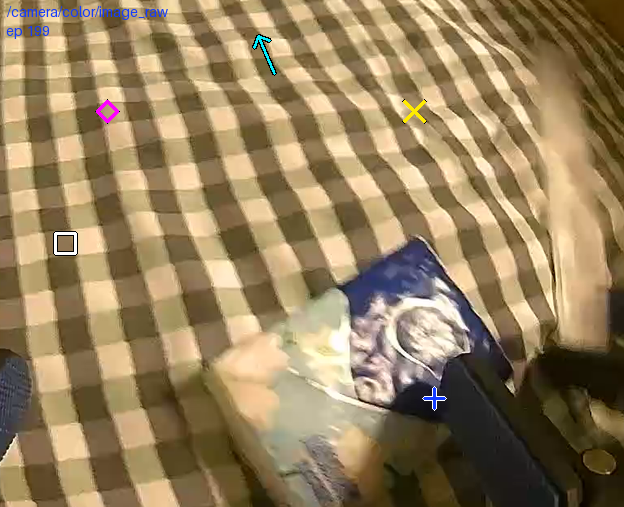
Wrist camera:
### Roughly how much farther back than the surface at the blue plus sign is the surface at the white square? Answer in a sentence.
Relative to the camera, the surface at the white square is deeper than the surface at the blue plus sign by 2.1 cm.

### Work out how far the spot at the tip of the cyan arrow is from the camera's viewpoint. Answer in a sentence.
By my estimate, the spot at the tip of the cyan arrow is 21.0 cm from the camera.

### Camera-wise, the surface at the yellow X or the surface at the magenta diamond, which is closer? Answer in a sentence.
Weighing the surface at the yellow X against the surface at the magenta diamond for camera distance, the nearer is the surface at the magenta diamond.

